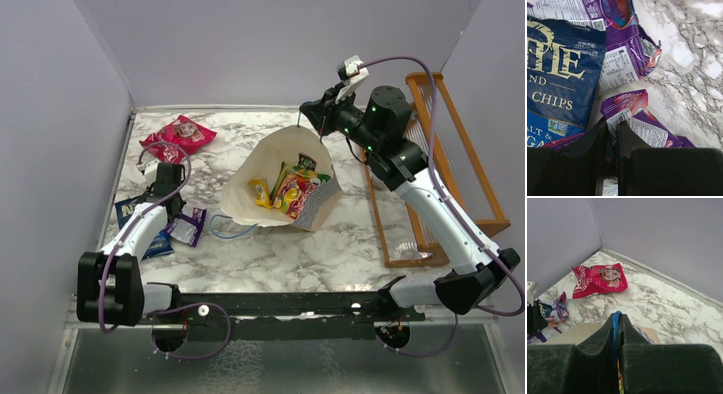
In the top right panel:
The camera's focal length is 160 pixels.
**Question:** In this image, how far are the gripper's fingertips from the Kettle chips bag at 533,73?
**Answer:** Roughly 93 mm

